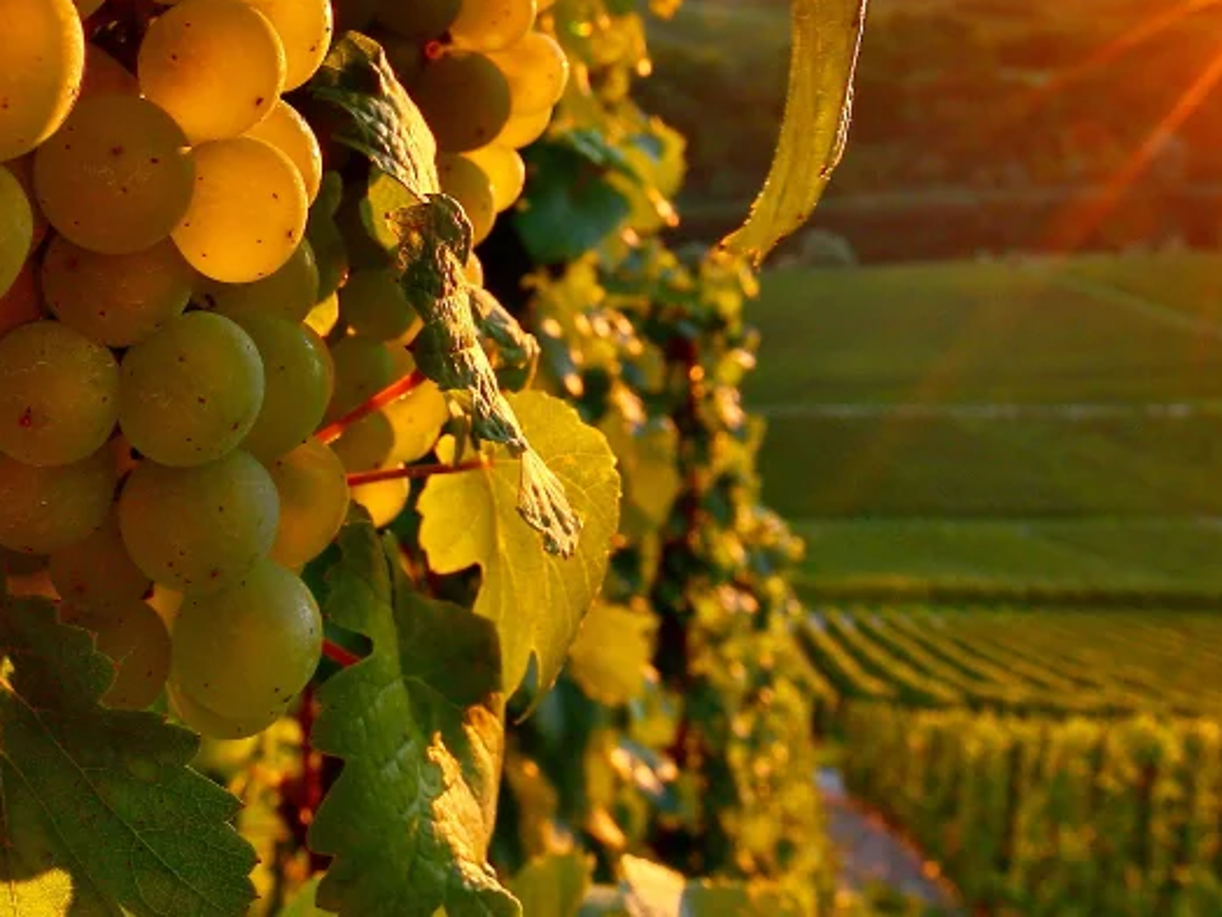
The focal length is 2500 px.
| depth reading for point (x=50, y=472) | 21.0 cm |
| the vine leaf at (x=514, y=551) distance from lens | 28.6 cm |
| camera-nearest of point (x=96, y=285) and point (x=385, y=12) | point (x=96, y=285) |
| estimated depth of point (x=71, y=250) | 21.0 cm |
